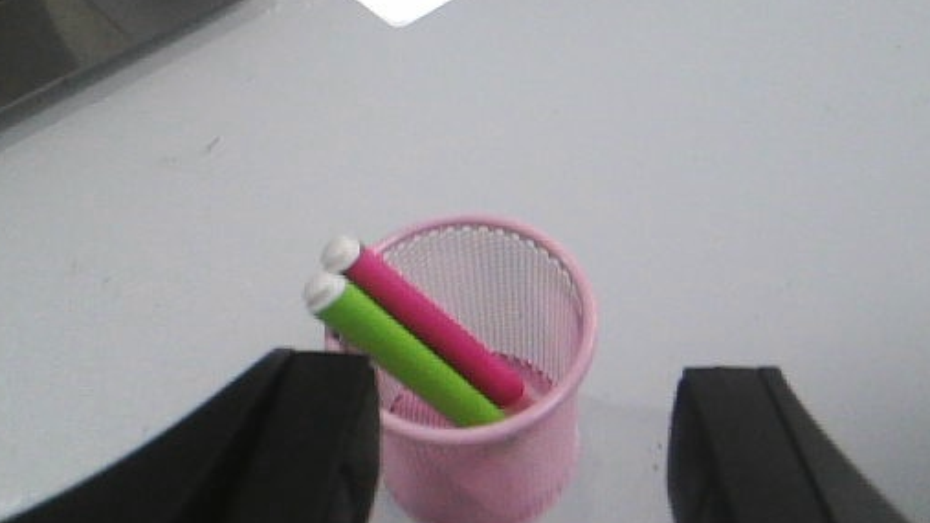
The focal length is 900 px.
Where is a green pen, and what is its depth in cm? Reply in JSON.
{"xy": [336, 300], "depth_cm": 28.3}
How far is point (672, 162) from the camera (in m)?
0.469
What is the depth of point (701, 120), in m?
0.486
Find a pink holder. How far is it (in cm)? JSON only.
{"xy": [483, 481], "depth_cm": 30.5}
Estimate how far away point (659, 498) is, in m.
0.360
